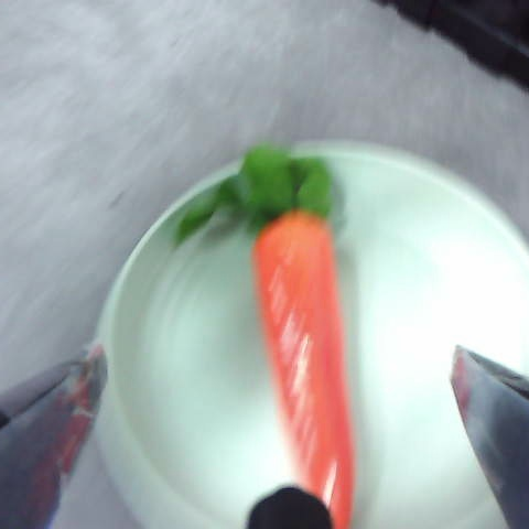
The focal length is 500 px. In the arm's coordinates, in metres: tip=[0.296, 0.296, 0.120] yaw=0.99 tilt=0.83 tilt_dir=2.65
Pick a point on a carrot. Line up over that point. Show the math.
Carrot: at (281, 192)
Going straight down, the gripper lands at: (297, 408)
Offset right in the picture ≈ -0.006 m
Offset up in the picture ≈ 0.094 m
Picture right, in the arm's axes = (cos(yaw), sin(yaw)) = (cos(0.99), sin(0.99)) = (0.549, 0.836)
Picture up, in the arm's axes = (-sin(yaw), cos(yaw)) = (-0.836, 0.549)
Move = offset right × picture right + offset up × picture up = -0.006 × (0.549, 0.836) + 0.094 × (-0.836, 0.549) = (-0.082, 0.047) m
Target = tip + move = (0.296, 0.296) + (-0.082, 0.047) = (0.214, 0.343) m
Length of the move = √((-0.082)² + 0.047²) = 0.095 m
Already lined up (within 0.02 m)? 0.095 ≥ 0.02, so no
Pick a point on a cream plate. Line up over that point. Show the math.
Cream plate: at (439, 272)
Going straight down, the gripper lands at: (297, 408)
Offset right in the picture ≈ 0.069 m
Offset up in the picture ≈ 0.068 m
Picture right, in the arm's axes = (cos(yaw), sin(yaw)) = (cos(0.99), sin(0.99)) = (0.549, 0.836)
Picture up, in the arm's axes = (-sin(yaw), cos(yaw)) = (-0.836, 0.549)
Move = offset right × picture right + offset up × picture up = 0.069 × (0.549, 0.836) + 0.068 × (-0.836, 0.549) = (-0.019, 0.095) m
Target = tip + move = (0.296, 0.296) + (-0.019, 0.095) = (0.277, 0.391) m
Length of the move = √((-0.019)² + 0.095²) = 0.097 m
Already lined up (within 0.02 m)? 0.097 ≥ 0.02, so no
